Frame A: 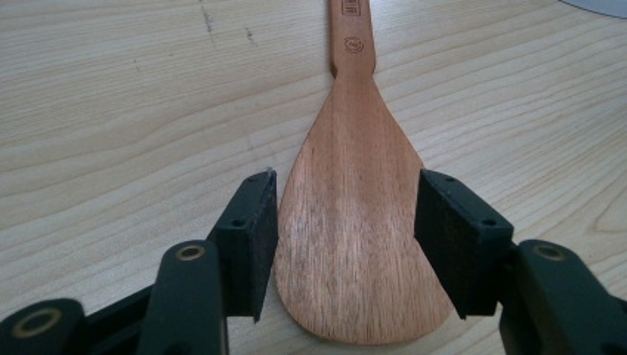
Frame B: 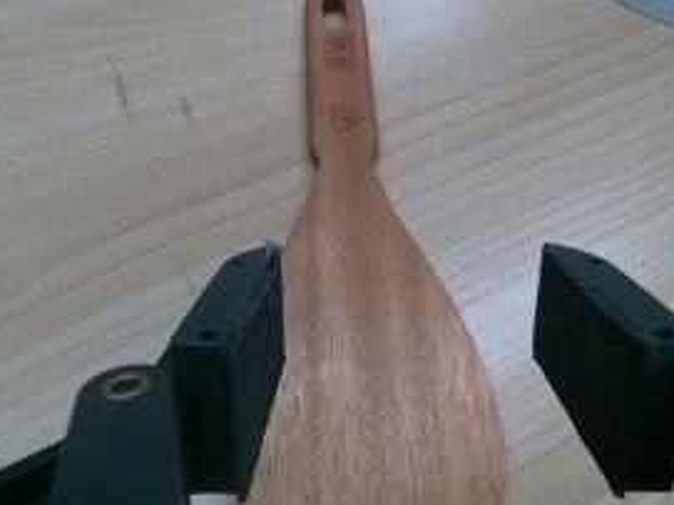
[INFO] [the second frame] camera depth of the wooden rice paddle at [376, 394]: 6.0 inches.
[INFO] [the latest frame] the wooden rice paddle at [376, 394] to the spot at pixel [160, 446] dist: 4.0 inches.
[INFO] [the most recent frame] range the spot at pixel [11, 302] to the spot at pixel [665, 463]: 7.0 inches.
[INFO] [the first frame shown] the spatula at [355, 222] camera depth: 5.3 inches.
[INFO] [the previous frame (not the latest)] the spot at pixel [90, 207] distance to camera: 5.5 inches.
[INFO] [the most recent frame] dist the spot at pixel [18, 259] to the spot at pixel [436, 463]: 5.7 inches.
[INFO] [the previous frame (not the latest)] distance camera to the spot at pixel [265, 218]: 3.3 inches.
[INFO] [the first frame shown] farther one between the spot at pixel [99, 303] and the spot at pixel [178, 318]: The spot at pixel [99, 303].
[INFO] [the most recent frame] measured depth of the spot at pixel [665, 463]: 2.8 inches.
